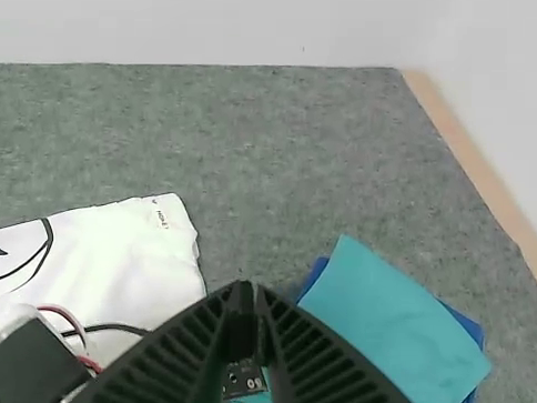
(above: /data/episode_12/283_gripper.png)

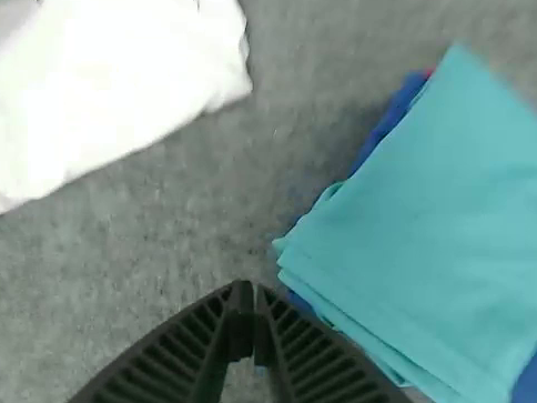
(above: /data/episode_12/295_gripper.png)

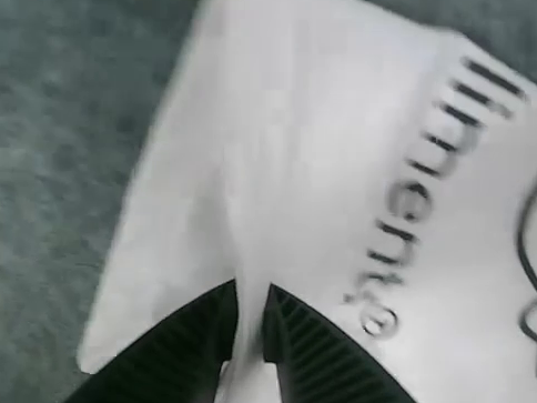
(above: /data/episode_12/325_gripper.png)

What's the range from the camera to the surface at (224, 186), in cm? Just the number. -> 14.5
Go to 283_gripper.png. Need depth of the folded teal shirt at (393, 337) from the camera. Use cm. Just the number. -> 35.2
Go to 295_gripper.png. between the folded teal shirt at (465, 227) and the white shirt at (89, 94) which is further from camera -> white shirt
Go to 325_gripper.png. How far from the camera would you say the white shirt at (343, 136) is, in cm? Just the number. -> 14.2
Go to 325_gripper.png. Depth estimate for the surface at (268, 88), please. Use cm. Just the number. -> 13.7
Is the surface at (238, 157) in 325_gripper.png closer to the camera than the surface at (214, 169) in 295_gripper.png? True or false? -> True.
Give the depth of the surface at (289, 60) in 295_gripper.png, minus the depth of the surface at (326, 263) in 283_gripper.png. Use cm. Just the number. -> -8.5
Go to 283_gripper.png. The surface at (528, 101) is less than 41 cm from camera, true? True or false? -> False.
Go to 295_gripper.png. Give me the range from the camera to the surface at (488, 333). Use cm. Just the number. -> 23.4
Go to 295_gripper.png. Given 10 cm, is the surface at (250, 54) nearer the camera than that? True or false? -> False.
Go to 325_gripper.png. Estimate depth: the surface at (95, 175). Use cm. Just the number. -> 15.5
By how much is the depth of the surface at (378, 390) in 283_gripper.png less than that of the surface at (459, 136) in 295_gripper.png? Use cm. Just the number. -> 16.9
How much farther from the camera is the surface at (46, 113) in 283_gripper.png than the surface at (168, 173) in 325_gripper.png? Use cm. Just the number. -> 35.3
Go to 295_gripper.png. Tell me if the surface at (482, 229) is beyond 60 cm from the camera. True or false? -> False.
